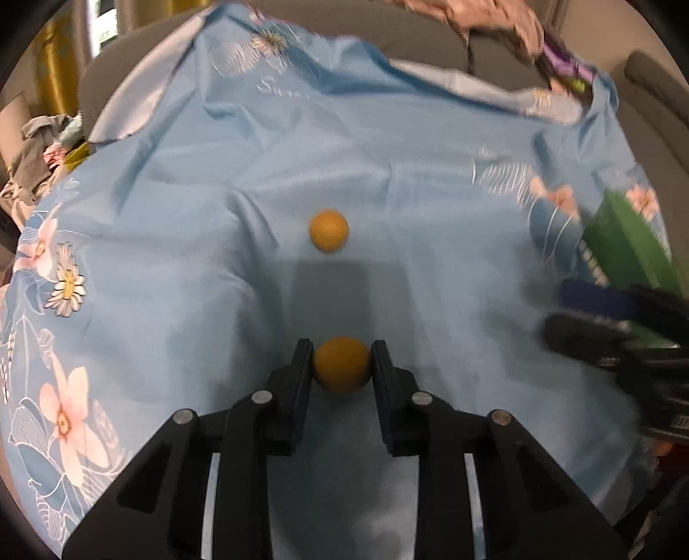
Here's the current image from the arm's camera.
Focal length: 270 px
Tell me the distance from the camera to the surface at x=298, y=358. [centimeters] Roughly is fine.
I'd say 10 centimetres.

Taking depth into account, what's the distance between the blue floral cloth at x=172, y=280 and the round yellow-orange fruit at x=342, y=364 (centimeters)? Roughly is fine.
I get 10 centimetres.

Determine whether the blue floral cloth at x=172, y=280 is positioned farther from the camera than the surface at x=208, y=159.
nope

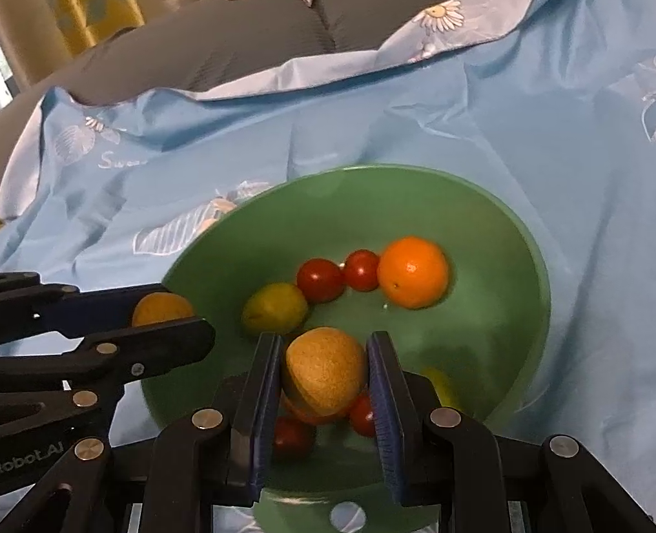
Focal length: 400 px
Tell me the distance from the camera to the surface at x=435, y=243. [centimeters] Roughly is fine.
I'd say 25 centimetres.

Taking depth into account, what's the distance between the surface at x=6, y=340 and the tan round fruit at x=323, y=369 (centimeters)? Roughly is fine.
I get 13 centimetres.

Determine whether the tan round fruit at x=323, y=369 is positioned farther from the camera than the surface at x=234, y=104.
nope

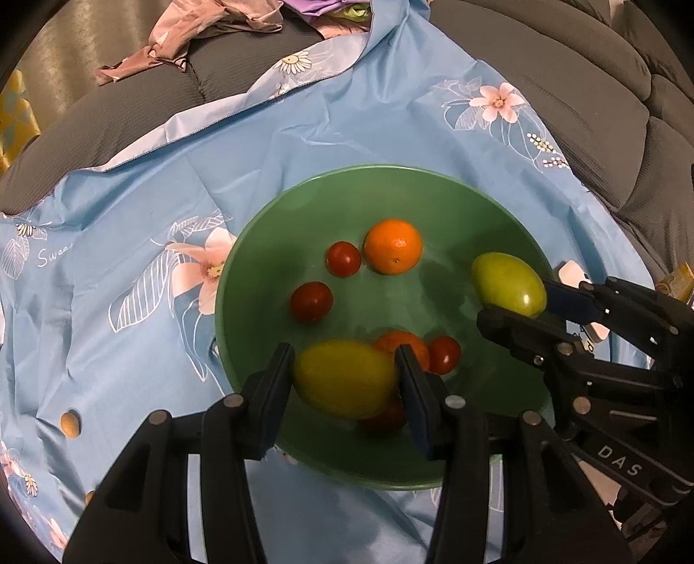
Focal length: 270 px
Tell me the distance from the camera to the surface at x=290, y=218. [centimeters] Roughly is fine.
I'd say 18 centimetres.

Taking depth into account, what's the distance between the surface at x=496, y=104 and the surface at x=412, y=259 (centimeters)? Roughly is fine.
I get 44 centimetres.

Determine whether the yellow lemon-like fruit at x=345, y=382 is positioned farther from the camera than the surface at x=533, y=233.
nope

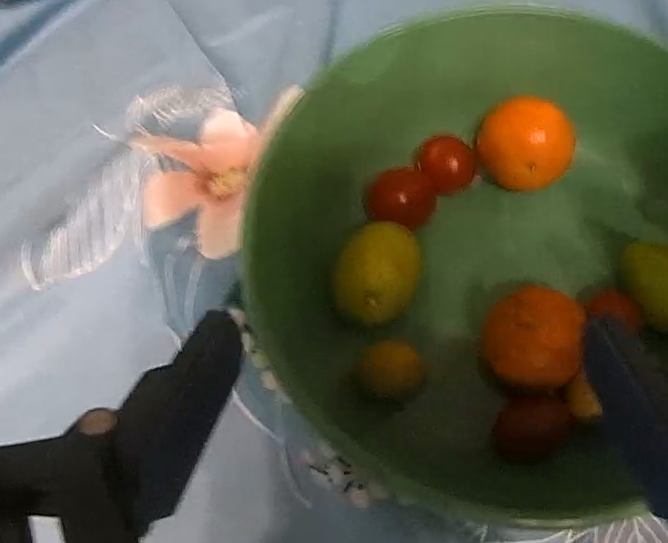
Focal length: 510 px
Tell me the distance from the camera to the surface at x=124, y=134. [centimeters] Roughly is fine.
I'd say 29 centimetres.

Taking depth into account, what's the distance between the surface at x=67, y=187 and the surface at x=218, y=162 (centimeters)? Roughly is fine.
I get 11 centimetres.

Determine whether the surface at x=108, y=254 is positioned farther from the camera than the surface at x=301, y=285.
yep

